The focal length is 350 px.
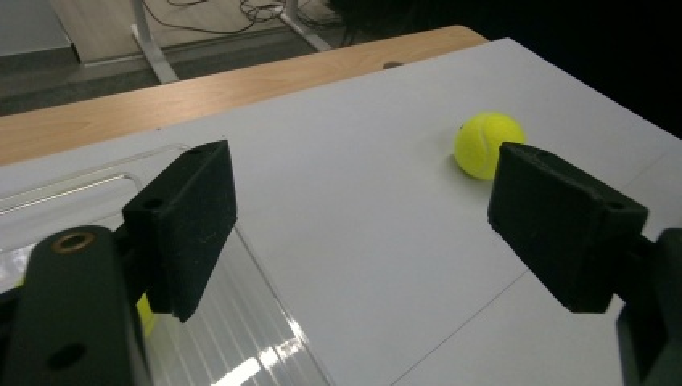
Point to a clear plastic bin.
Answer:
(256, 344)

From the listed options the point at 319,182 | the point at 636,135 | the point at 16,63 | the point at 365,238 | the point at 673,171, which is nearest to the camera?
the point at 365,238

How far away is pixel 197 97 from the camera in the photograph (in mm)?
411

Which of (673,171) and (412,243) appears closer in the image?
(412,243)

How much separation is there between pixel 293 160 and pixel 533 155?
0.264 m

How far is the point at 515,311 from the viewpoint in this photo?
0.271 metres

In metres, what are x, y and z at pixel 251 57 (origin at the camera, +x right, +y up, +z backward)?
(-0.442, 0.675, -1.725)

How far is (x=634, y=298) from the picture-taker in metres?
0.069

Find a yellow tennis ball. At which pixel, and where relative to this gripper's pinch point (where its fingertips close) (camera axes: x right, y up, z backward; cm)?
(486,143), offset (13.0, 4.1, -21.5)

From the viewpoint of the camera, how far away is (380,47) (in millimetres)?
569

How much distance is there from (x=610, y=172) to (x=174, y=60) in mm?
1715

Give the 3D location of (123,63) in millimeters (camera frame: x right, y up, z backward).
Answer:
(-954, 569, -1517)

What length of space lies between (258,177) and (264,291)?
0.361 ft

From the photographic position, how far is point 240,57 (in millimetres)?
1708

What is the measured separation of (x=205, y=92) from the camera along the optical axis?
0.420 m

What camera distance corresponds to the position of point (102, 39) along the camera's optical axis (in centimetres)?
161.1

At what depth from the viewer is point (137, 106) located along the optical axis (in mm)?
384

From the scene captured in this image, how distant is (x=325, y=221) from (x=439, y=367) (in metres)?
0.138

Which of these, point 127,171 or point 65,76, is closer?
point 127,171
